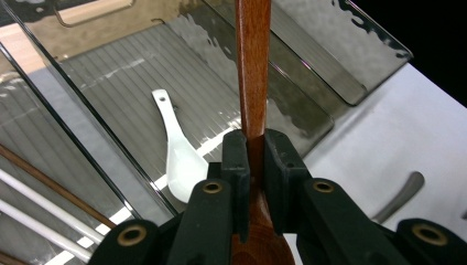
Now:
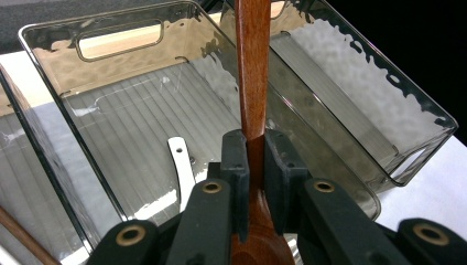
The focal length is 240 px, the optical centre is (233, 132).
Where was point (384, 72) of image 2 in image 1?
[349, 14]
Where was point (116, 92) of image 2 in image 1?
[100, 56]
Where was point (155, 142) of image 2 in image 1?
[141, 96]
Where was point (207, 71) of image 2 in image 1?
[183, 29]
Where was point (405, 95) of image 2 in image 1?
[368, 34]
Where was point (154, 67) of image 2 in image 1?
[132, 30]
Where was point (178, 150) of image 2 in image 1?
[162, 99]
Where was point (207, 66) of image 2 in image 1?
[182, 25]
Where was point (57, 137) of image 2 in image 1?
[53, 98]
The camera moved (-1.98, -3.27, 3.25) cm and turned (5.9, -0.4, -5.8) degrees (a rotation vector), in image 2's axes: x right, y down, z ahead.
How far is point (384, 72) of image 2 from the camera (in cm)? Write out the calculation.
Same point in image 1: (349, 14)
Lens distortion: small
With the camera's turn undone = (349, 14) rotated by (-5.9, 0.4, 5.8) degrees = (356, 55)
Parallax in x = 356 - 384 = -28 px
Pixels from centre = 356 - 233 = 123 px
Depth = (focal length * move right - pixels from centre * move ahead) / parallax = (240 * (-1.98) - 123 * 3.25) / (-28) = (-475.2 - 399.75) / (-28) = -874.95 / (-28) = 31.2 cm
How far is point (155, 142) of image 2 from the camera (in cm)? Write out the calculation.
Same point in image 1: (141, 96)
Lens distortion: small
With the camera's turn undone = (141, 96) rotated by (-5.9, 0.4, 5.8) degrees = (147, 112)
Parallax in y = 112 - 142 = -30 px
Pixels from centre = 112 - 132 = -20 px
Depth = (focal length * move down - pixels from centre * move ahead) / parallax = (240 * (-3.27) - (-20) * 3.25) / (-30) = (-784.8 - (-65)) / (-30) = -719.8 / (-30) = 24.0 cm
